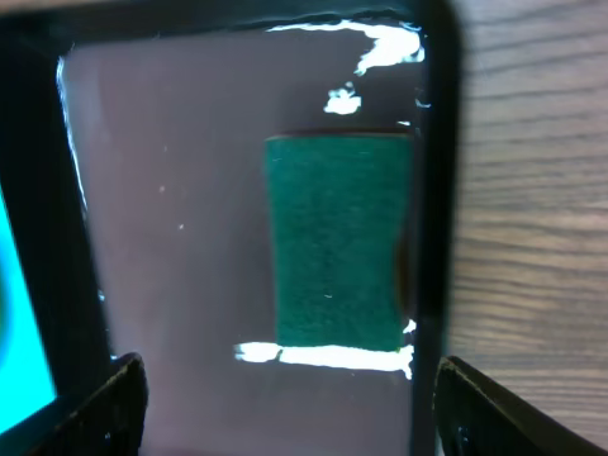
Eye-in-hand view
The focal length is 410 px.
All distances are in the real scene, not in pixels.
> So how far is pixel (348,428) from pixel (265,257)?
approximately 0.108 m
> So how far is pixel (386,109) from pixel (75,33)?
approximately 0.141 m
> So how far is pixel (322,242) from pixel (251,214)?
approximately 0.046 m
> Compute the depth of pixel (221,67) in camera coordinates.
approximately 0.178 m
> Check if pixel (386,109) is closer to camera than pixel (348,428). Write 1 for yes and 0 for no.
1
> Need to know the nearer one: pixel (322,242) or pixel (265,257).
pixel (322,242)
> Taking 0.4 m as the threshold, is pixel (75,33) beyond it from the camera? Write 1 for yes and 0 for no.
0
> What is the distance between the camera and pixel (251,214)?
approximately 0.198 m
